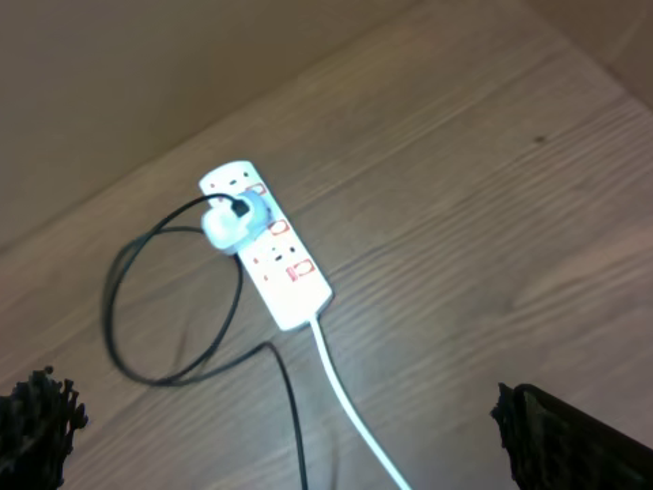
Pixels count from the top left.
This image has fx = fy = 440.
* **the spot at pixel (514, 164) range from camera:** 505mm
* **the spot at pixel (619, 206) z distance from camera:** 478mm
* **viewer distance to the spot at pixel (151, 332):** 484mm
